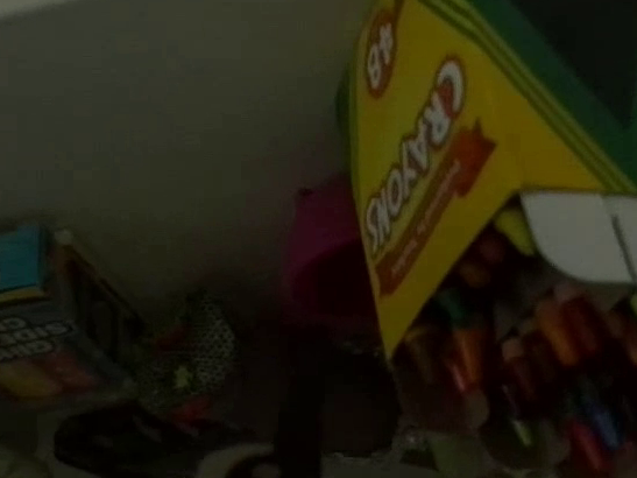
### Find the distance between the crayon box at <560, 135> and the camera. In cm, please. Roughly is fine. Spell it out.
sixteen centimetres

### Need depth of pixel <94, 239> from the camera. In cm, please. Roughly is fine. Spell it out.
twenty-nine centimetres

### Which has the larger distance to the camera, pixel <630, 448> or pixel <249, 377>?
pixel <249, 377>

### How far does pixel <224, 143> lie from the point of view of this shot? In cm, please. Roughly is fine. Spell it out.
twenty-six centimetres

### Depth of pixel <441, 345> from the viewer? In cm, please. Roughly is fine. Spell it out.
nineteen centimetres

